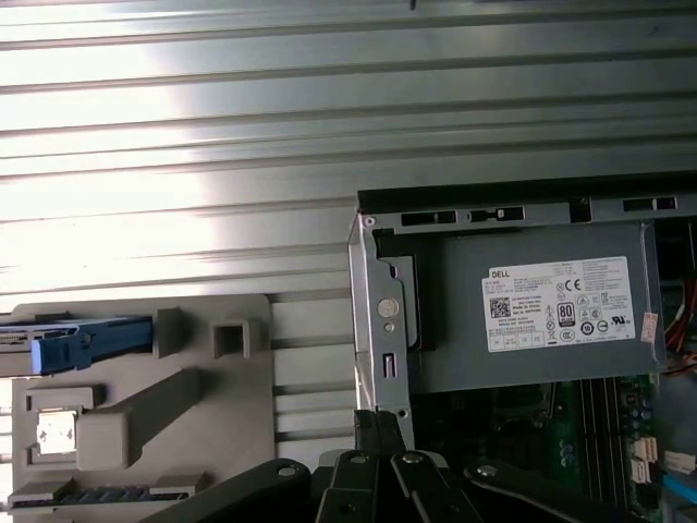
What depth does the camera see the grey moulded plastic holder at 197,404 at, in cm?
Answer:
around 36.3 centimetres
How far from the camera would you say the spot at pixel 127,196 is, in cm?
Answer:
around 37.4 centimetres
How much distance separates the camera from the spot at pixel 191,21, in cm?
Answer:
around 38.2 centimetres
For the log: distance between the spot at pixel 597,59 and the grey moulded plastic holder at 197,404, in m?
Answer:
around 0.471 metres
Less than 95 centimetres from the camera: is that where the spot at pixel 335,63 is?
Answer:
yes
